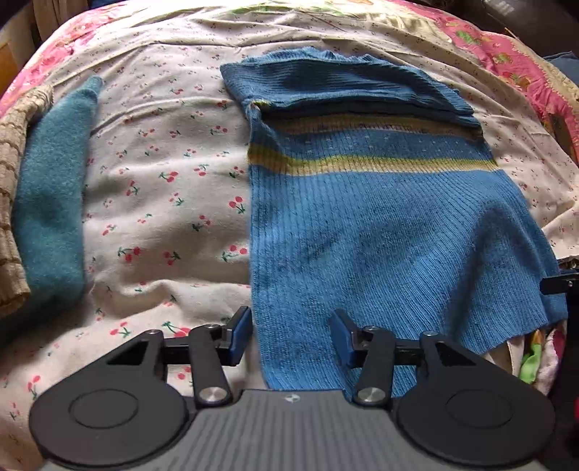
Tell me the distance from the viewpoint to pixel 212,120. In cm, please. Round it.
About 26cm.

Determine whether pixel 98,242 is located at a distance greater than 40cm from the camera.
no

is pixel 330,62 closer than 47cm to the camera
yes

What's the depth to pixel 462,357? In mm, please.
Somewhere near 72mm.

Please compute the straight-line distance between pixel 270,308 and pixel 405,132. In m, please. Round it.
approx 0.25m

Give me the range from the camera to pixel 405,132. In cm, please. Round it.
27cm, roughly.

